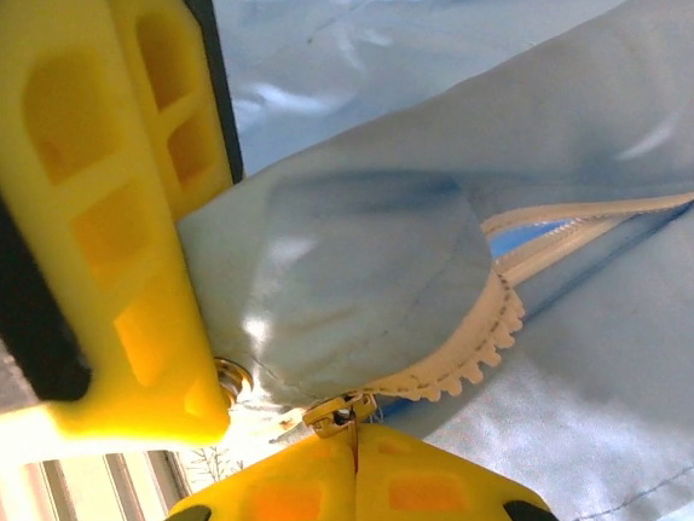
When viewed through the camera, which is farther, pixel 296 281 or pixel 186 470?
pixel 186 470

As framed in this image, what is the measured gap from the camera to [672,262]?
152 mm

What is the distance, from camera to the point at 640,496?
0.457 ft

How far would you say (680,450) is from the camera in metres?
0.140

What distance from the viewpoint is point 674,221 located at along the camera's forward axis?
0.518ft

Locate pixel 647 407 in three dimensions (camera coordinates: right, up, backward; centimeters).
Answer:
(9.4, -4.6, -14.4)

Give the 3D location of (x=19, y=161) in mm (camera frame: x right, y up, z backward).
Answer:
(-25, 8, -36)

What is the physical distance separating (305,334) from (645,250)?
133 millimetres

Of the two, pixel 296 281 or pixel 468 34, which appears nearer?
pixel 296 281

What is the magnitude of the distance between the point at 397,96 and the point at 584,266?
0.117 meters

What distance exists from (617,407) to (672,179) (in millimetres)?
76

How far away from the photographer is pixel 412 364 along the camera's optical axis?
0.082m

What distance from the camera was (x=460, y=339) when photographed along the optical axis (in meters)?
0.085

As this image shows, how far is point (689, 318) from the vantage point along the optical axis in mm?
149

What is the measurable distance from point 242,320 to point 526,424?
111 millimetres

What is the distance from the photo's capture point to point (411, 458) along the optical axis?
0.075 metres

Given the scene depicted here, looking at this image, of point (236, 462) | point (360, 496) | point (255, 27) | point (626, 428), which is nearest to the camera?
point (360, 496)

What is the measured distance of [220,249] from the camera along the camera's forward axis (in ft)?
0.231

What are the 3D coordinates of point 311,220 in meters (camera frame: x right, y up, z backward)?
(-0.006, 0.006, -0.074)

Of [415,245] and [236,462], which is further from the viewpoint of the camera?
[236,462]

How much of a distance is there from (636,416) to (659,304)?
0.120 ft

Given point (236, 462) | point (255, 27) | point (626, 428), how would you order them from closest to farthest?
1. point (626, 428)
2. point (236, 462)
3. point (255, 27)
